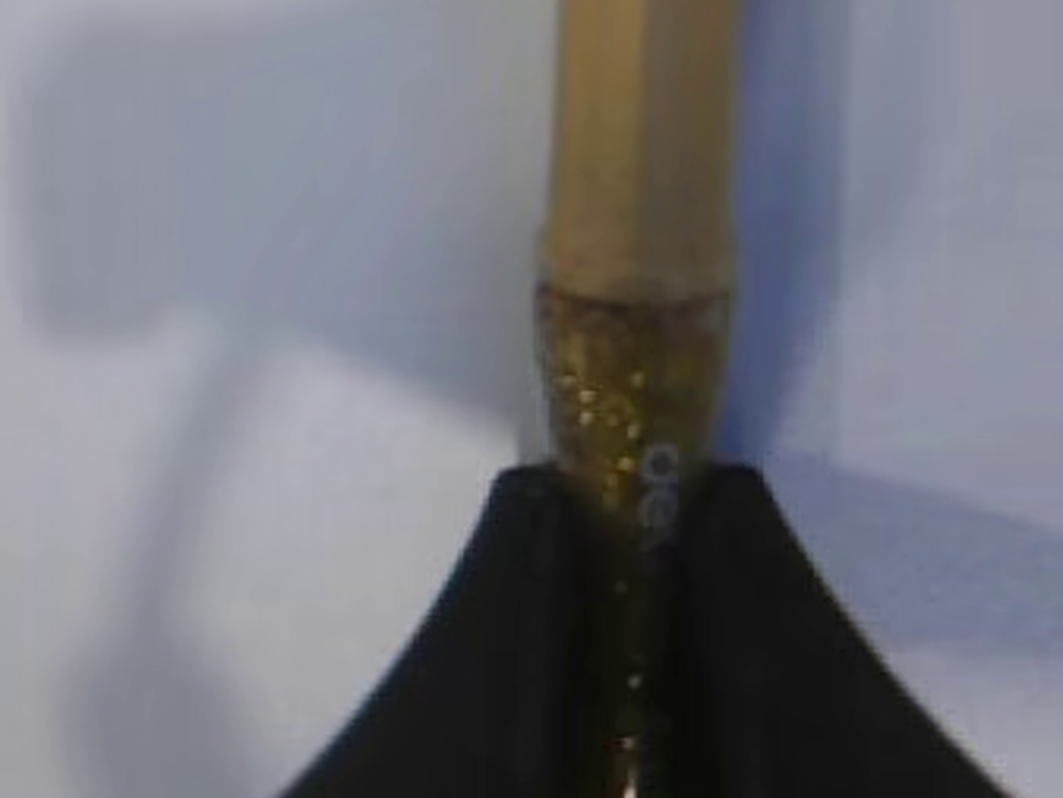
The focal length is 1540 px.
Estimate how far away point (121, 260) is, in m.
0.121
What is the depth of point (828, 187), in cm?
11.2
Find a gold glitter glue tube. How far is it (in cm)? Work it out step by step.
Pixel: (638, 225)
Edge pixels: (546, 397), (716, 408)
Span in pixels = √((716 - 546)² + (408 - 397)²) = 170 px
True span ≈ 1.2 cm
Depth = focal length × true span / span in pixels = 1540 × 1.2 / 170 = 10.9 cm
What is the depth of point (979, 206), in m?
0.112
